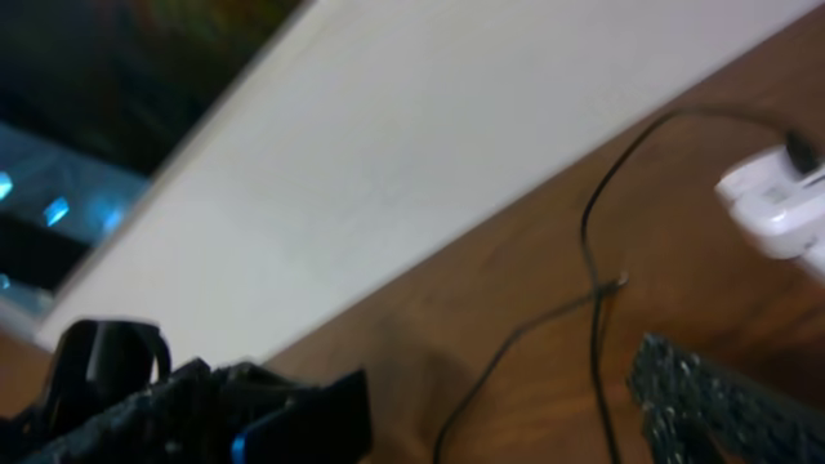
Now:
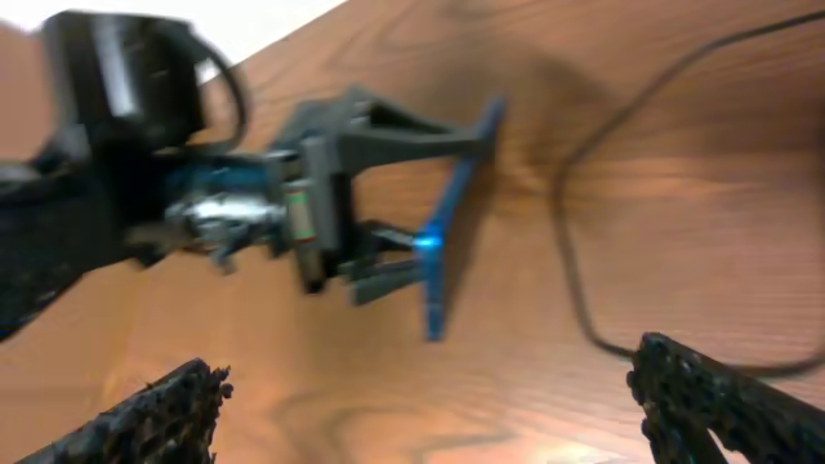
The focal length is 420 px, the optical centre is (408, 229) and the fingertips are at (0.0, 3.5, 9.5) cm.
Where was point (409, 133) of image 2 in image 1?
[269, 385]
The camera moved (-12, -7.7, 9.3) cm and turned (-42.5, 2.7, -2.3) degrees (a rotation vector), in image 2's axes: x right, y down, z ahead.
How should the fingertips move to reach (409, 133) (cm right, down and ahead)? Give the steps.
Match in image 1: (269, 385)
Lens distortion: small
Without the rotation = (269, 385) rotated by (42.5, -2.7, 2.3) degrees = (244, 52)
Disparity in x = 244 - 409 = -165 px
Pixels from centre = 244 - 408 = -164 px
Depth = (focal length · move right - pixels from centre · move ahead) / disparity = (420 · (-12) - (-164) · 9.3) / (-165) = (-5040 - (-1525.2)) / (-165) = -3514.8 / (-165) = 21.3 cm
Right of the camera = (x - centre x) · depth / focal length = (409 - 408) · 21.3 / 420 = 0.1 cm
Down from the camera = (y - centre y) · depth / focal length = (133 - 229) · 21.3 / 420 = -4.9 cm
From the fingertips = (right, down, depth) - fingertips = (0.1, -4.9, 21.3) - (0.0, 3.5, 9.5) = (0.1, -8.4, 11.8) cm
Between the fingers? no
